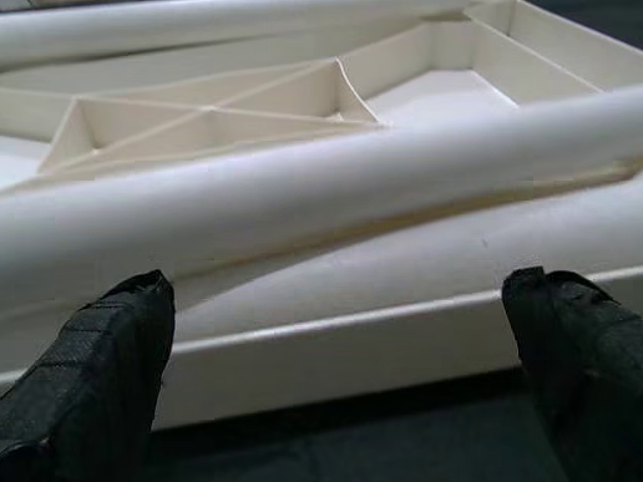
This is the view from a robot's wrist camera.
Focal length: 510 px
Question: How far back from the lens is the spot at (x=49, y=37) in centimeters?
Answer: 36.1

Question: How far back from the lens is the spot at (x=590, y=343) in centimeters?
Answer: 7.6

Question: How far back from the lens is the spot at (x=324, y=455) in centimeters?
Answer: 15.0

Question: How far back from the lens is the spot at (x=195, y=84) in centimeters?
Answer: 32.1

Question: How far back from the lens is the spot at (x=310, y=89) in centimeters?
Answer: 31.9

